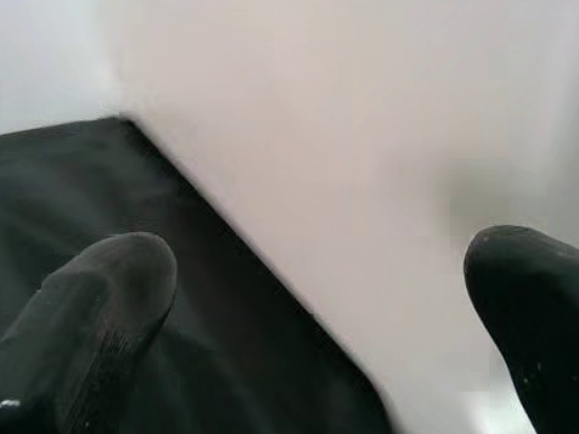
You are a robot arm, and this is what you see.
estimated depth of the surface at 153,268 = 0.089 meters
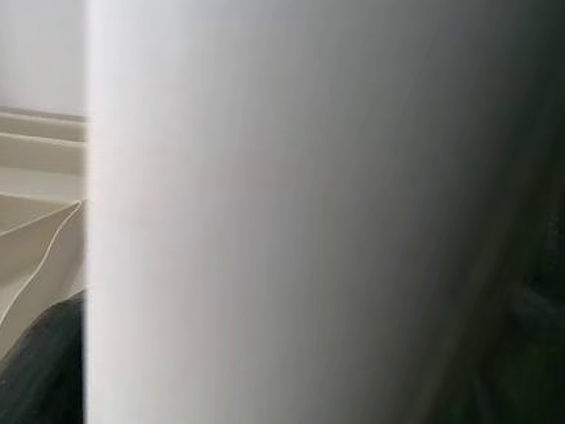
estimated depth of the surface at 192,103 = 0.051 meters
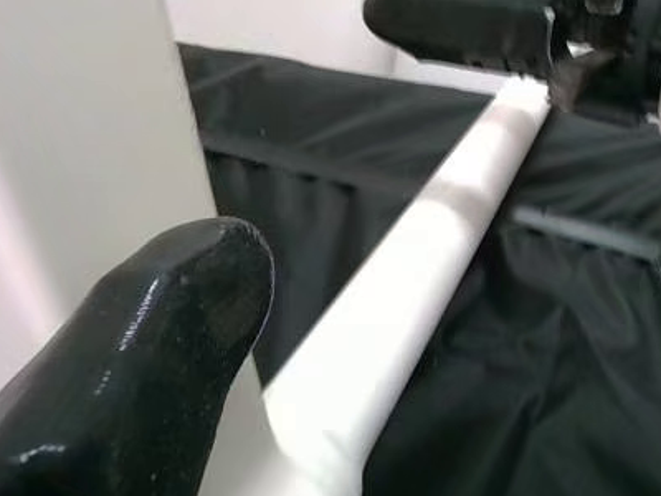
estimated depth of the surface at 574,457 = 0.203 meters
